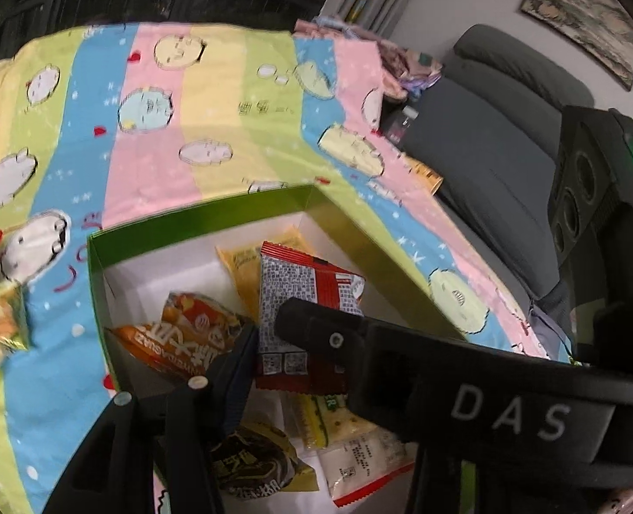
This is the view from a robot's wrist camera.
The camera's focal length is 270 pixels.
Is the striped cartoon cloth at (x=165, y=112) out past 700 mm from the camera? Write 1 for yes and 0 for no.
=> 0
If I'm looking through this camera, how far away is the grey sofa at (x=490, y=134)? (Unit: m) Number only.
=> 0.572
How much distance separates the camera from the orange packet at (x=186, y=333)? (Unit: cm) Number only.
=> 13.3
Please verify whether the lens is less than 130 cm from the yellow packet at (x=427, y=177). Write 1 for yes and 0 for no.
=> 1
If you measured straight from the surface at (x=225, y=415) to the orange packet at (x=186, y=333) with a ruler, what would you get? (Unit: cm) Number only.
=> 8.3
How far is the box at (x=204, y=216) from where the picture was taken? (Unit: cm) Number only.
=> 19.3
